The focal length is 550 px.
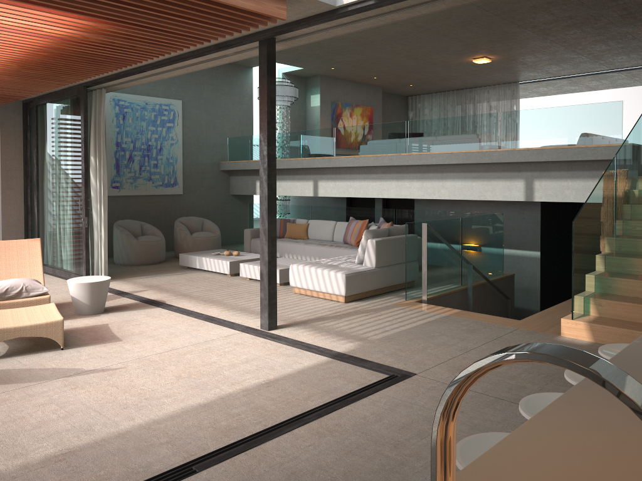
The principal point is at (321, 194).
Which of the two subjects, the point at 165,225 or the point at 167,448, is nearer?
the point at 167,448

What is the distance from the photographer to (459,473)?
1.13 m

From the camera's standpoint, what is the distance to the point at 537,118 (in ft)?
26.1

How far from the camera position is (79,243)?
8.32m

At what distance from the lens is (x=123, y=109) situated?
1113 centimetres

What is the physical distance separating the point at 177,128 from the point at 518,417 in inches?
393

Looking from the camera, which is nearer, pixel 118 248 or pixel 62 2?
pixel 62 2

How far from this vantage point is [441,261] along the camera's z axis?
24.8 feet

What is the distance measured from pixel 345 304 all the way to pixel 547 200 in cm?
341

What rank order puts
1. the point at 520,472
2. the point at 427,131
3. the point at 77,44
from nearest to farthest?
the point at 520,472
the point at 77,44
the point at 427,131

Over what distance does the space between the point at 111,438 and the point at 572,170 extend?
6731 millimetres

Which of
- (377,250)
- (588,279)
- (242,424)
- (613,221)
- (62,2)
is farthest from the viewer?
(377,250)

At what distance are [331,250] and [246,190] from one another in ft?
13.3

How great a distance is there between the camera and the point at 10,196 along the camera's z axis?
31.7 feet

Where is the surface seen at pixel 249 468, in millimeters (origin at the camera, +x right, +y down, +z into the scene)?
(-373, 1436, 2900)

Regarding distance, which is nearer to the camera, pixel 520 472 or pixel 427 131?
pixel 520 472

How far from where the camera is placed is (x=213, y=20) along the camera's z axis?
14.3 feet

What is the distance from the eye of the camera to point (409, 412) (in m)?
3.59

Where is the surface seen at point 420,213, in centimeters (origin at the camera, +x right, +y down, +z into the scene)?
(180, 36, 1005)

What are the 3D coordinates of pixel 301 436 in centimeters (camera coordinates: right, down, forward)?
(-11, 143, 326)

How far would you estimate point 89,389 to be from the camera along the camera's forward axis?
4066 mm

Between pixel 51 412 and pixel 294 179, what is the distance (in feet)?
26.9

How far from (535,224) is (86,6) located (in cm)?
820
